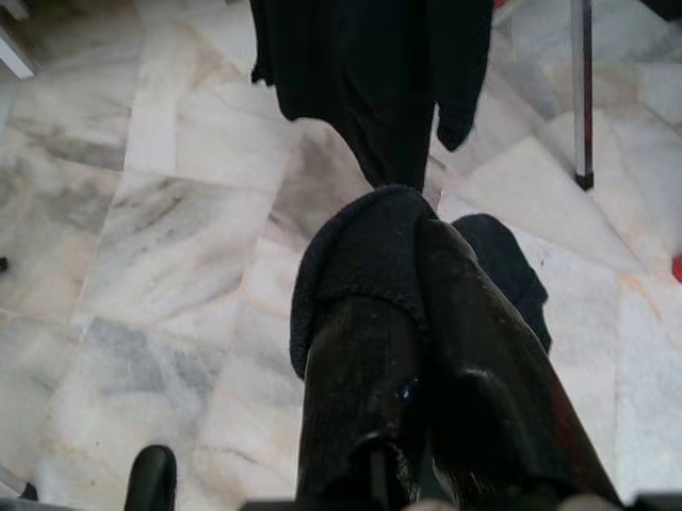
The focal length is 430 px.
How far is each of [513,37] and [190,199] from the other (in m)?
0.791

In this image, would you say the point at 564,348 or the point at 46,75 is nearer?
the point at 564,348

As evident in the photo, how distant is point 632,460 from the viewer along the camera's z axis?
1.976 ft

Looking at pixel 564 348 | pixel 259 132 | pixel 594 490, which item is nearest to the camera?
pixel 594 490

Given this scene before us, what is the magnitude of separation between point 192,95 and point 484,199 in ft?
2.241

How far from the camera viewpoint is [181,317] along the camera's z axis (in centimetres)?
74.7

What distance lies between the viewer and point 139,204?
34.01 inches

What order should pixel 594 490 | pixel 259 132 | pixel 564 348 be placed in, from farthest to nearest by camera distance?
pixel 259 132, pixel 564 348, pixel 594 490

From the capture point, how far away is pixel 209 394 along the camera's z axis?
68.5 cm

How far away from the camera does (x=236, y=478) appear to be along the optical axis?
0.627 m

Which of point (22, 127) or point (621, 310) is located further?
point (22, 127)

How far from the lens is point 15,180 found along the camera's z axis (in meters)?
0.918

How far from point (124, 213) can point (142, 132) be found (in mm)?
205

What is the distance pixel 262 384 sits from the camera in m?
0.683

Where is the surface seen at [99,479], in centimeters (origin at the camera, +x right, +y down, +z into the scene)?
(-36.6, 34.9, 64.6)

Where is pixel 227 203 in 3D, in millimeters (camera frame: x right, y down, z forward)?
(-226, -85, 845)

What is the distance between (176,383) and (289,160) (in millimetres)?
466

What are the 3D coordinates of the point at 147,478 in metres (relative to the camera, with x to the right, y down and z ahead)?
(-0.281, 0.332, 0.618)

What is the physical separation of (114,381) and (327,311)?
30.35 inches

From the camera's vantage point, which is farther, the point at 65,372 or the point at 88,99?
the point at 88,99

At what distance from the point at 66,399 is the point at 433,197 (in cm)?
71.3

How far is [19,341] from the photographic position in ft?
2.476

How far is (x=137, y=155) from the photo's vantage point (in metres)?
0.919
